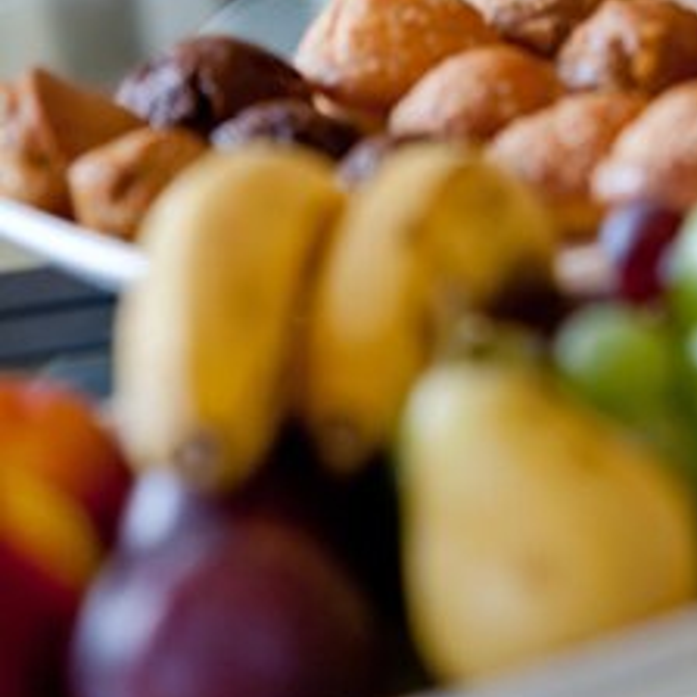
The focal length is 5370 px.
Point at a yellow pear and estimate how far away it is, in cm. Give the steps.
Pixel: (533, 521)
Edges: (402, 421), (651, 617)
Size in pixels = sqrt((651 - 402)**2 + (617 - 421)**2) = 317 px
True size ~ 7.7 cm
Depth = focal length * true size / size in pixels = 5370 * 7.7 / 317 = 130.4 cm
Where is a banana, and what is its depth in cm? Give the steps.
Pixel: (219, 312)
Edges: (175, 468), (269, 147)
Size in pixels = sqrt((269 - 175)**2 + (468 - 147)**2) = 334 px
True size ~ 8.3 cm
Depth = focal length * true size / size in pixels = 5370 * 8.3 / 334 = 133.4 cm
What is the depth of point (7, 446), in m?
1.365
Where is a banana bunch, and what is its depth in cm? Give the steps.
Pixel: (306, 300)
Edges: (119, 402), (521, 185)
Size in pixels = sqrt((521 - 119)**2 + (402 - 185)**2) = 457 px
True size ~ 11.5 cm
Depth = focal length * true size / size in pixels = 5370 * 11.5 / 457 = 135.1 cm
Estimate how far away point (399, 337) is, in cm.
134.3
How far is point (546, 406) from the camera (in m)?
1.312
